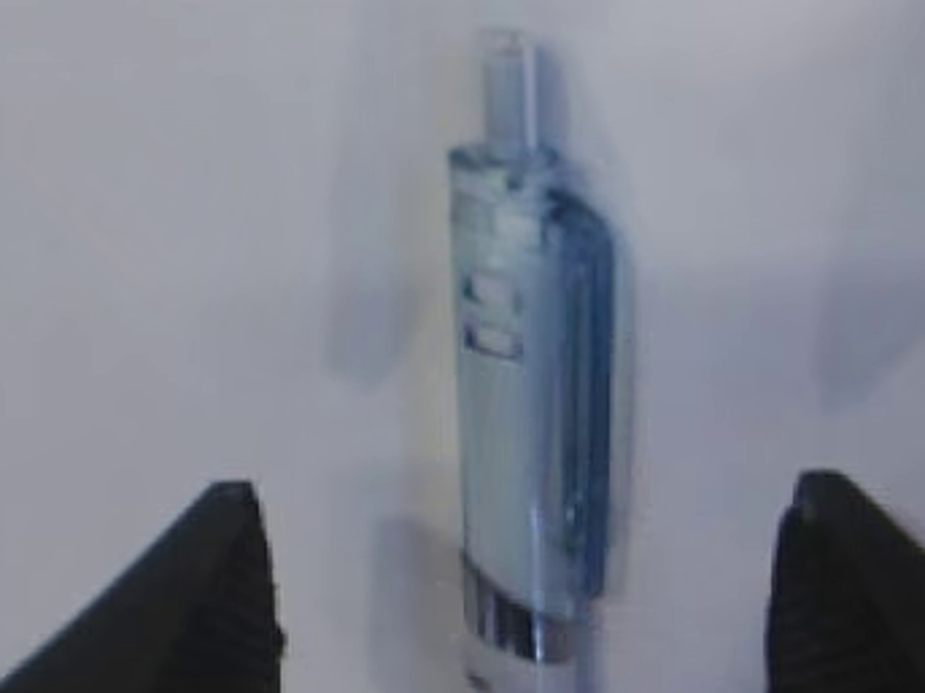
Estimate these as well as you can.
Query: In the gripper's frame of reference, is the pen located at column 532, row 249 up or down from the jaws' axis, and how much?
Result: Up 21 mm
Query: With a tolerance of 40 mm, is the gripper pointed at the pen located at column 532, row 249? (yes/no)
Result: Yes
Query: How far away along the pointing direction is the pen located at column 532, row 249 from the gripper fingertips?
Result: 13 mm
